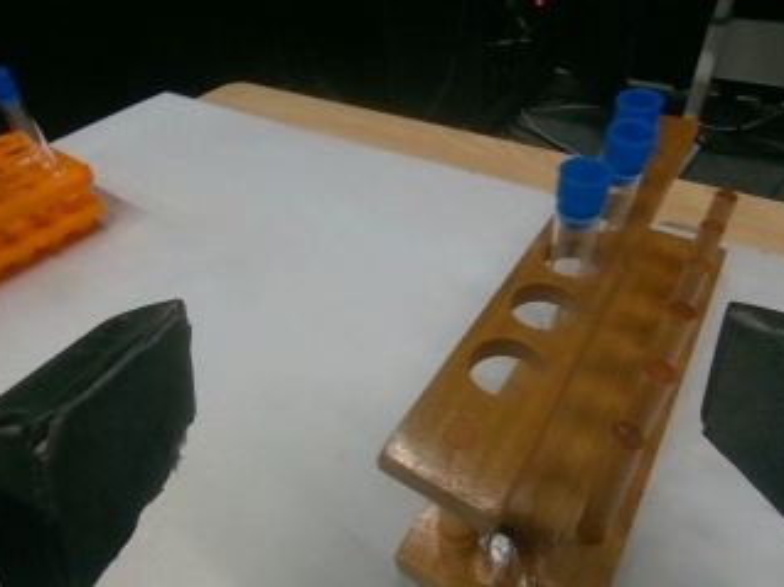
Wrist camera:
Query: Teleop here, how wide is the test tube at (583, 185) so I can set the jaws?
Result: I'd estimate 0.013m.
